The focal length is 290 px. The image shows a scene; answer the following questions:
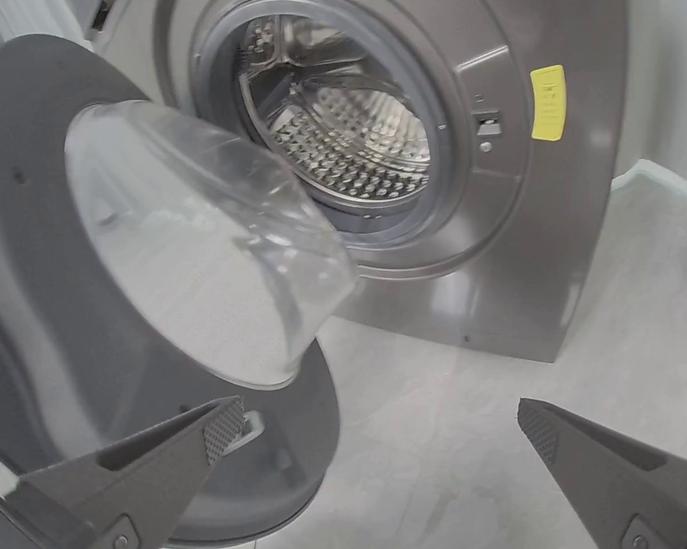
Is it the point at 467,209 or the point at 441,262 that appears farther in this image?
the point at 441,262

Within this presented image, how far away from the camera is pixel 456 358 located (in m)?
0.546

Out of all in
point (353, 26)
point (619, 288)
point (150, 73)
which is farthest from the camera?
point (619, 288)

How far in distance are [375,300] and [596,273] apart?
0.483 meters

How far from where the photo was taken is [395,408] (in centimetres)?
54.1

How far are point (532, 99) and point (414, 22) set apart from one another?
9.5cm

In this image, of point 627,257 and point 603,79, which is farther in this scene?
point 627,257

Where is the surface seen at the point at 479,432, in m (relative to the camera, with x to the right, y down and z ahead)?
(0.227, 0.277, 0.444)

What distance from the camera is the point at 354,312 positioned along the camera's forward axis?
0.618 m

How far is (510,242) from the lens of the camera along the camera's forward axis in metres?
0.258

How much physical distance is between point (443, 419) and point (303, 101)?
2.311ft

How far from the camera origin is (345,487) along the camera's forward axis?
1.584 feet

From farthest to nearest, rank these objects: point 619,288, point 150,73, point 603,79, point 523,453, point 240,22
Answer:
point 619,288 > point 523,453 > point 150,73 > point 240,22 > point 603,79

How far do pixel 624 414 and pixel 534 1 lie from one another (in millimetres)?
576

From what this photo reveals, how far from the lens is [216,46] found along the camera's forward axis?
0.749ft

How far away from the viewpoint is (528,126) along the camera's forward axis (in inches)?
6.55

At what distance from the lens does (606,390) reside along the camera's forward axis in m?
0.371

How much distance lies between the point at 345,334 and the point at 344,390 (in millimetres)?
138

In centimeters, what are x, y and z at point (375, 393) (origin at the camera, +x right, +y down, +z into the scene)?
(6.1, 24.4, 57.8)

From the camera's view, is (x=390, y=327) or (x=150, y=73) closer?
(x=150, y=73)

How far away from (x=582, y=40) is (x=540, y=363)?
0.516 m

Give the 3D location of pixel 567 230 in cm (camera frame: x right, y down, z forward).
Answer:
(19.6, -3.7, 21.3)

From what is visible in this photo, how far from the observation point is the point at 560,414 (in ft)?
0.238
